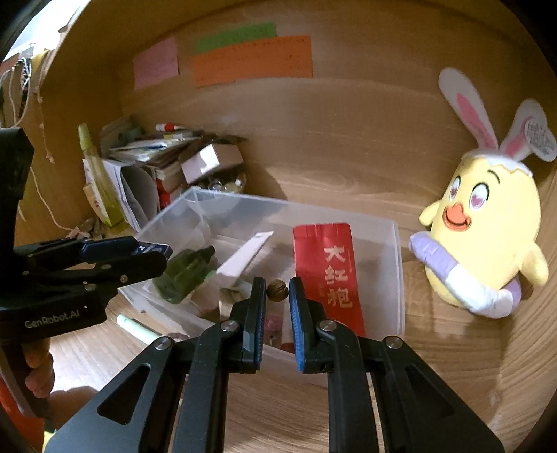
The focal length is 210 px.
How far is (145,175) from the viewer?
0.286 metres

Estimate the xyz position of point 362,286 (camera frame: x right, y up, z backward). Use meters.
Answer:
(0.101, -0.064, -0.226)

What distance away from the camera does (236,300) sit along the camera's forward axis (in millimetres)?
195

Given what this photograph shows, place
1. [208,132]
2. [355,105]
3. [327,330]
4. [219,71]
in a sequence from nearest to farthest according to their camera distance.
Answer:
[327,330] < [355,105] < [219,71] < [208,132]

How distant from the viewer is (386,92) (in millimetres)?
202

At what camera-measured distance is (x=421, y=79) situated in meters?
0.168

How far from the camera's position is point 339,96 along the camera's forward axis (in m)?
0.232

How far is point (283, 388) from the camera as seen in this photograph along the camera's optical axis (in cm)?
14.9

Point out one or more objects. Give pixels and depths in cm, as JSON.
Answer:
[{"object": "green bottle", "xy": [183, 274], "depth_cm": 21.0}, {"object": "red packet", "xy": [327, 272], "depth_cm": 18.0}, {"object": "small brown walnut-like ball", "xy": [277, 290], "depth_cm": 12.9}]

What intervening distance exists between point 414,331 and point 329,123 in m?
0.278

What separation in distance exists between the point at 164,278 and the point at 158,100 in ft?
1.194

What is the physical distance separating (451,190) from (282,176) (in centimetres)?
25.2

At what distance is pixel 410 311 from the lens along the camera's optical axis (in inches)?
7.60

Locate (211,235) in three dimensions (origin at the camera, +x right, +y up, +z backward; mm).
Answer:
(-93, -7, -310)

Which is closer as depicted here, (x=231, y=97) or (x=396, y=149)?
(x=396, y=149)

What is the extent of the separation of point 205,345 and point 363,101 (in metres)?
0.296

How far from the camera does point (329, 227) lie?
0.193 meters

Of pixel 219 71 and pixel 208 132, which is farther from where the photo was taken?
pixel 208 132
